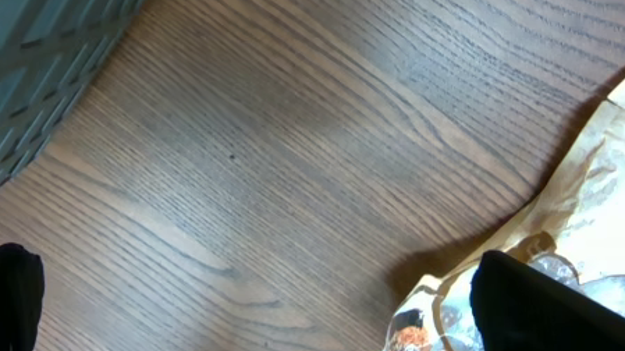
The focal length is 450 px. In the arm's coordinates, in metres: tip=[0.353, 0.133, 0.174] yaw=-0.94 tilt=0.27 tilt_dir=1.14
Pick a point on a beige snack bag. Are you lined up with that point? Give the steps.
Beige snack bag: at (602, 233)
Where the gripper would land: (291, 101)
Error right in the image: about 0.164 m
Error up in the image: about -0.057 m
Image right, in the arm's axes = (cos(yaw), sin(yaw)) = (cos(-0.94), sin(-0.94)) = (0.590, -0.808)
Image up, in the arm's axes = (-sin(yaw), cos(yaw)) = (0.808, 0.590)
Move = error right * image right + error up * image up = 0.164 * (0.590, -0.808) + (-0.057) * (0.808, 0.590) = (0.051, -0.166) m
New position = tip + move = (0.353, 0.133) + (0.051, -0.166) = (0.404, -0.033) m
Length of the move = sqrt(0.051^2 + (-0.166)^2) = 0.174 m
Lined up (within 0.02 m)? 0.174 >= 0.02, so no
